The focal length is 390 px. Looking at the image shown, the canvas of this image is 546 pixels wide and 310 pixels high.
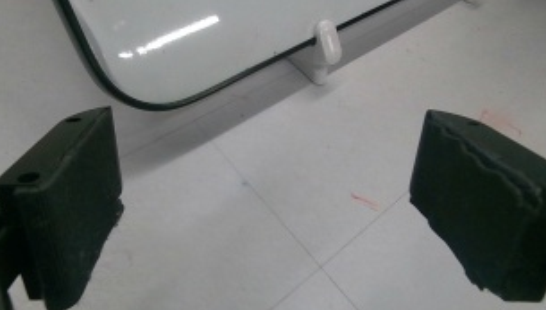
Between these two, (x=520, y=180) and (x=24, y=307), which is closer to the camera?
(x=520, y=180)

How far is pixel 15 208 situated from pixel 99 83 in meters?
0.09

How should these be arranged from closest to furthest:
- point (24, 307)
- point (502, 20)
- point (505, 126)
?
point (24, 307), point (505, 126), point (502, 20)

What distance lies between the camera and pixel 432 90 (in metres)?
0.25

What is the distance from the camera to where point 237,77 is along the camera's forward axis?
0.18m

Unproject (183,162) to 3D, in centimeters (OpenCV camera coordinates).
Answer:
(-4.2, 0.3, 17.8)

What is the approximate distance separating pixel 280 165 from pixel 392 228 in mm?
60

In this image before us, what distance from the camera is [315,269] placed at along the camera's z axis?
163 mm

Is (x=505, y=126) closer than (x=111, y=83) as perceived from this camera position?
No

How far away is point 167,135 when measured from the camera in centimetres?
18.5

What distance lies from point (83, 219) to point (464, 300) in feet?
0.53

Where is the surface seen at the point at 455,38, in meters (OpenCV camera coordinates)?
(0.127, -0.081, 0.284)

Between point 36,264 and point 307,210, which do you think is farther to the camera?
point 307,210

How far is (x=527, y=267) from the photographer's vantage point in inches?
3.04

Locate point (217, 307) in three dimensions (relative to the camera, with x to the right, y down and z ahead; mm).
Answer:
(-21, 58, 146)

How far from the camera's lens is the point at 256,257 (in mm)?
161

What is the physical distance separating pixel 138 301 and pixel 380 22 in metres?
0.23

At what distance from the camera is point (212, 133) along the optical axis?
19.1 cm

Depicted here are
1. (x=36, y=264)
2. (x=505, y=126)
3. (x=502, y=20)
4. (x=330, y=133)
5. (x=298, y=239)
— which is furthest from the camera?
(x=502, y=20)

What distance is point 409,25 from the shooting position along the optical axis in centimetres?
28.0

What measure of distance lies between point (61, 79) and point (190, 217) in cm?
10.0

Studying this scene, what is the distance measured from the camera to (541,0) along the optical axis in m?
0.34

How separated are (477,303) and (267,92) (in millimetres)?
141
